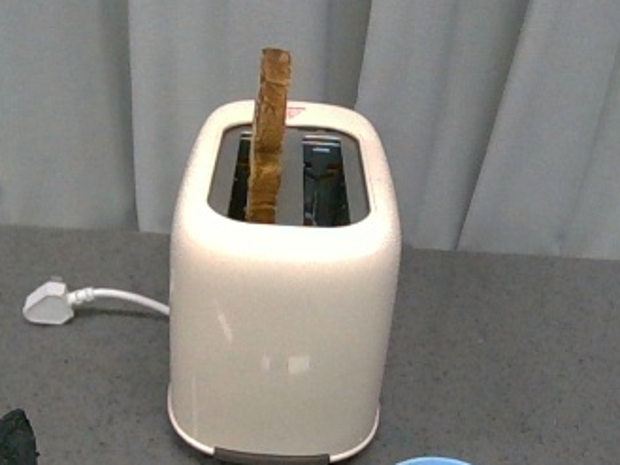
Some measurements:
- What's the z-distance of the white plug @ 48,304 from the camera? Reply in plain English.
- It's roughly 57.1 centimeters from the lens.
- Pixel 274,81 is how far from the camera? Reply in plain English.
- It's about 40.2 centimeters away.
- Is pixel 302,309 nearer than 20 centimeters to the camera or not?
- No
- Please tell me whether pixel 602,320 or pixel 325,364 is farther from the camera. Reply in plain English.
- That's pixel 602,320.
